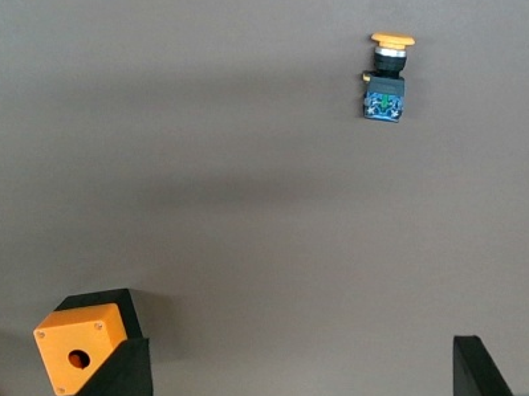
lateral offset of the orange box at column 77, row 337 from the gripper fingers (millimeters)? Format: JSON Positive means right. -> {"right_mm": -235}
Tell me how much farther the gripper must advance to line up with the orange box. (in millimeters) Format: JSON -> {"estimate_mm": 314}
